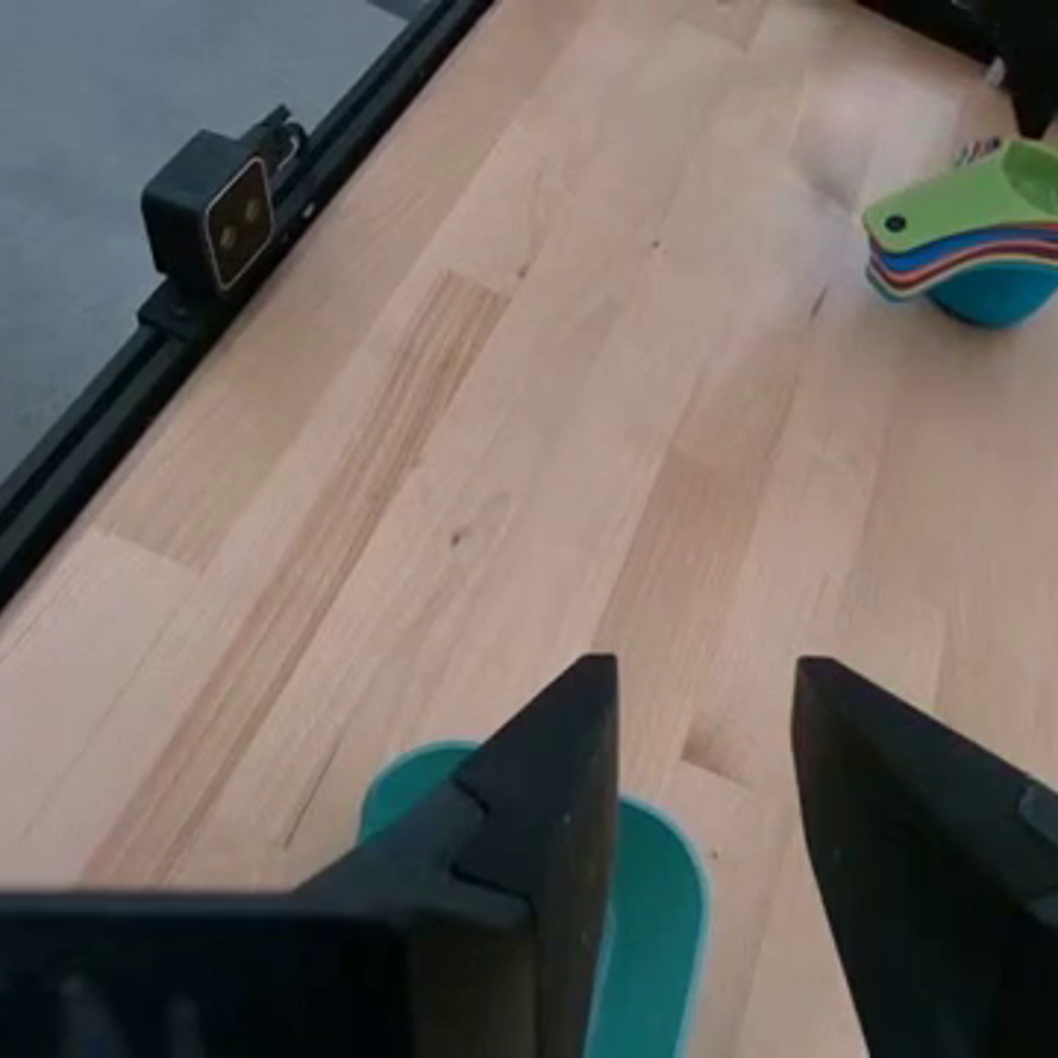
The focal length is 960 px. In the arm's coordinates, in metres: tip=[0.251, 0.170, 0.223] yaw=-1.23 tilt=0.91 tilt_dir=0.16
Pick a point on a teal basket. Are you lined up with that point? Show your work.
Teal basket: pixel (659, 883)
Spot straight below the gripper: (484, 944)
Gap right in the picture ≈ 0.048 m
Gap up in the picture ≈ 0.013 m
Picture right, in the arm's axes = (cos(yaw), sin(yaw)) = (cos(-1.23), sin(-1.23)) = (0.334, -0.942)
Picture up, in the arm's axes = (-sin(yaw), cos(yaw)) = (0.942, 0.334)
Move = gap right × picture right + gap up × picture up = 0.048 × (0.334, -0.942) + 0.013 × (0.942, 0.334) = (0.028, -0.041) m
New position = tip + move = (0.251, 0.170) + (0.028, -0.041) = (0.279, 0.129) m
Distance to move = √(0.028² + (-0.041)²) = 0.050 m
Lined up (within 0.02 m)? 0.050 ≥ 0.02, so no
